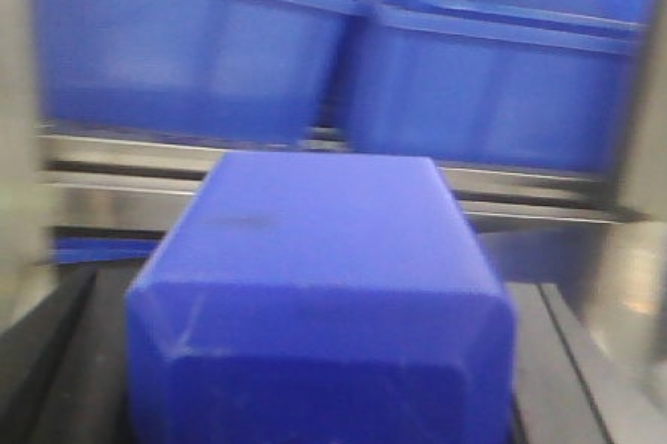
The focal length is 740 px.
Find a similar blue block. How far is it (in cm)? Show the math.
Location: (321, 319)
Opposite edges: (130, 357), (512, 357)
Size in pixels = 512 - 130 = 382 px
Physical size ≈ 4.0 cm
Depth = focal length × physical size / size in pixels = 740 × 4.0 / 382 = 7.7 cm
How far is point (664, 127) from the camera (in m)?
0.721
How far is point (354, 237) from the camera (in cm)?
9.3
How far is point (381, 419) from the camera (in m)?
0.076
